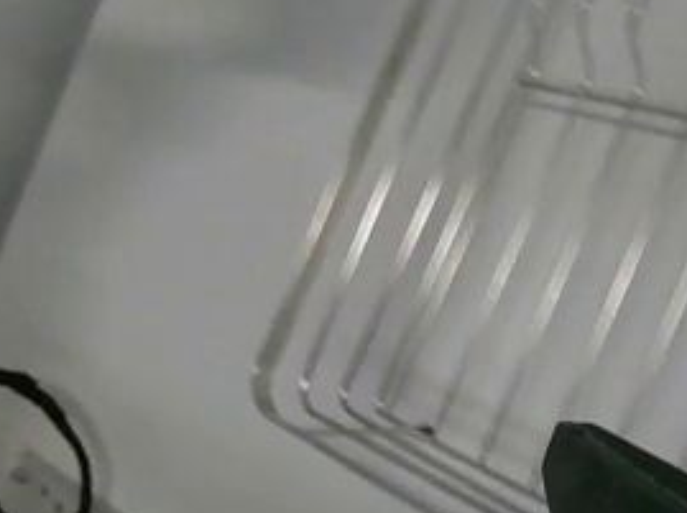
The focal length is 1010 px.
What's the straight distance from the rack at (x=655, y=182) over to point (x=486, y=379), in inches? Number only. 5.1
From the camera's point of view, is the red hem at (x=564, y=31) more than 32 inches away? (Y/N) not in the image
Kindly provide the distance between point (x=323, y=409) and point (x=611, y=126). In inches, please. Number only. 8.8
